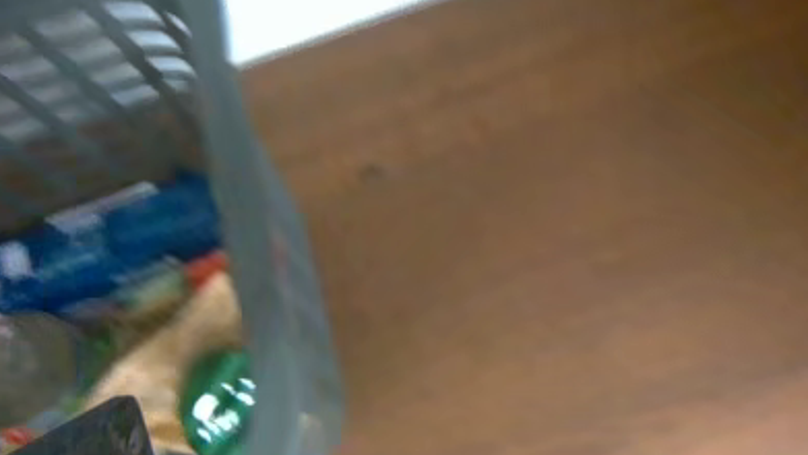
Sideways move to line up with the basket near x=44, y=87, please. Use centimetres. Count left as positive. 26.6
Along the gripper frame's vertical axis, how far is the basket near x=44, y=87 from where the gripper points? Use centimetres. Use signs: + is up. -3.7
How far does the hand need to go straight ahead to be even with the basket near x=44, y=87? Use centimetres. 30.0
